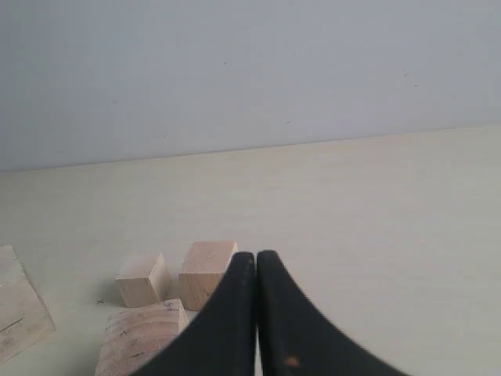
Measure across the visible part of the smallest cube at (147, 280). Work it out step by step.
True size ≈ 5.2 cm
Edge pixels: (119, 292), (168, 273)
Size in pixels = √((168 - 119)² + (292 - 273)²) = 53 px
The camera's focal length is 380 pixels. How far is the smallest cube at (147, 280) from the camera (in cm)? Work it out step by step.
Distance from the camera = focal length × true size / size in pixels = 380 × 5.2 / 53 = 37.3 cm
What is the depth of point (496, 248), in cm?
40.1
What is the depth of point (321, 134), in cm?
69.3
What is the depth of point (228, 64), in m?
0.65
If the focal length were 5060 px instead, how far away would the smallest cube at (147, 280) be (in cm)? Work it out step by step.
Distance from the camera = focal length × true size / size in pixels = 5060 × 5.2 / 53 = 496.5 cm
